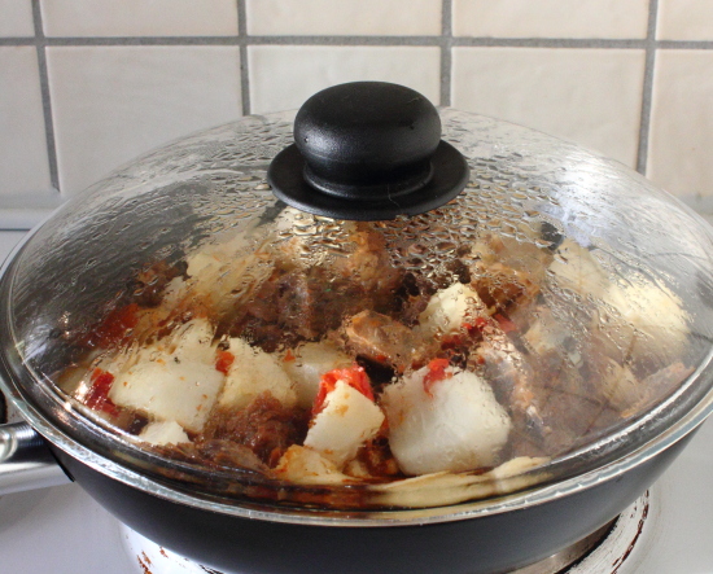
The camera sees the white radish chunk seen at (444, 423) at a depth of 0.361m.
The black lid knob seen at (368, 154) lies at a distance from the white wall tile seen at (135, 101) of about 0.290m.
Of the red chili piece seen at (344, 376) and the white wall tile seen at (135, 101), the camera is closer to the red chili piece.
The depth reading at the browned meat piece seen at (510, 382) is 0.361m.
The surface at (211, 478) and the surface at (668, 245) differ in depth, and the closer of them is the surface at (211, 478).
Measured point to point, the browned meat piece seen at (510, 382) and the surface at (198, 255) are 0.123m apart.
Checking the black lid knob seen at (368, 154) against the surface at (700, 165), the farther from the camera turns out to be the surface at (700, 165).
